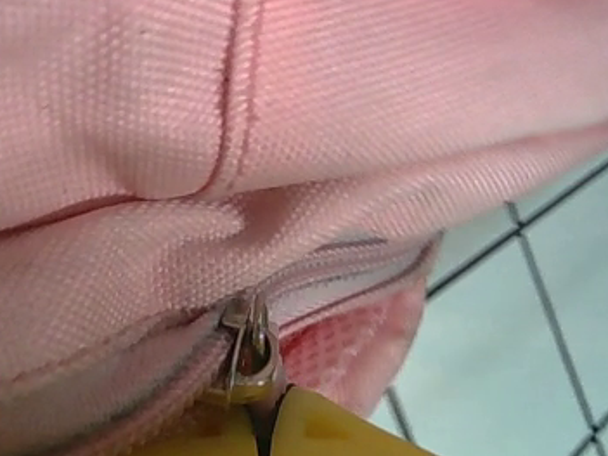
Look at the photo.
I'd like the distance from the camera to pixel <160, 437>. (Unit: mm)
about 74 mm
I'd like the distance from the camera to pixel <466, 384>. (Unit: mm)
about 277 mm
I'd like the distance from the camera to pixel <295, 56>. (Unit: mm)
about 73 mm
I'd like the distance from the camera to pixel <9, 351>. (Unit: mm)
about 61 mm
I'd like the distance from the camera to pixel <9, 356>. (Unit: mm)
about 60 mm
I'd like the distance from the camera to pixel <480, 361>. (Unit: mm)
about 283 mm
